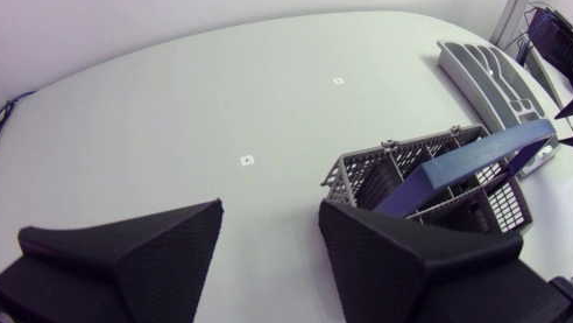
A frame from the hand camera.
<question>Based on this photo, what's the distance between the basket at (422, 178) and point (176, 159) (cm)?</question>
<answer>About 32.7 centimetres apart.</answer>
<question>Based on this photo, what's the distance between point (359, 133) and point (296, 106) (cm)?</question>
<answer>About 11.1 centimetres apart.</answer>
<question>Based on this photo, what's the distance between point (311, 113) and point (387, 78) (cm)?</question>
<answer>About 19.6 centimetres apart.</answer>
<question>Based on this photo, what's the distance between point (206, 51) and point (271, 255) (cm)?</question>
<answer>About 42.2 centimetres apart.</answer>
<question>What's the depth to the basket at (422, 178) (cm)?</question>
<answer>About 12.9 centimetres.</answer>
